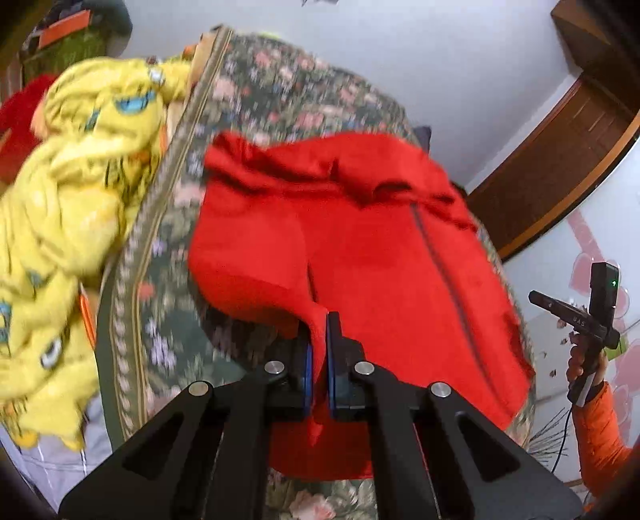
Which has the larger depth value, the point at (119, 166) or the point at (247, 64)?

The point at (247, 64).

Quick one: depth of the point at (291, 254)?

Roughly 23.0 centimeters from the viewpoint.

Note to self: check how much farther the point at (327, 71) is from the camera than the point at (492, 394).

Roughly 37.7 centimeters.

